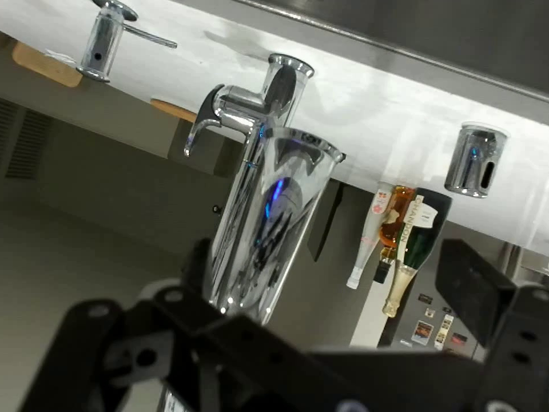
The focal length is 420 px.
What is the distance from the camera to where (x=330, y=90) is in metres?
0.500

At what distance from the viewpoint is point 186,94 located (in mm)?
906

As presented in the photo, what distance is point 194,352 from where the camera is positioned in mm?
97

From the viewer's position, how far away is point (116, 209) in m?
7.228

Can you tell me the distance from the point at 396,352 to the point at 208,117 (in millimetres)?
379

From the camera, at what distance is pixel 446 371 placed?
92 millimetres

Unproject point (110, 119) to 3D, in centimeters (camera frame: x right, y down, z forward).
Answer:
(-214.9, -113.7, 537.0)

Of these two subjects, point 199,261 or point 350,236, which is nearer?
point 199,261

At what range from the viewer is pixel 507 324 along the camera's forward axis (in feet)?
0.324

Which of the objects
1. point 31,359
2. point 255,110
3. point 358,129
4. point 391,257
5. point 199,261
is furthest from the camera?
point 31,359

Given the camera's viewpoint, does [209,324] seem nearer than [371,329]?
Yes

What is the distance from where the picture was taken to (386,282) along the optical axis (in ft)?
3.917

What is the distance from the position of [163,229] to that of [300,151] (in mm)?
7213

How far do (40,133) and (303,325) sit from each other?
5491 mm

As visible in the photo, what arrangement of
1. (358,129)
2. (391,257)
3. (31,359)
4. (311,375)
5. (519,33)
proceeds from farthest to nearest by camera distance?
(31,359) → (391,257) → (358,129) → (519,33) → (311,375)

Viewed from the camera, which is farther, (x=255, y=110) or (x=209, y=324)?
(x=255, y=110)

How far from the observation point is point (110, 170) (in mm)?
7110

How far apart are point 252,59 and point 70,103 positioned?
6229 millimetres

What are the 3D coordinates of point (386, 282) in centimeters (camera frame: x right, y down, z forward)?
(31.0, 21.4, 119.5)

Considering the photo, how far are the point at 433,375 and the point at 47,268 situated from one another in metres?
5.440

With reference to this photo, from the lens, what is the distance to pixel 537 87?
1.239 feet

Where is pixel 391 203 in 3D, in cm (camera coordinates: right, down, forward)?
(32.7, -0.6, 121.0)

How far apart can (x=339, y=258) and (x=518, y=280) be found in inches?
82.45
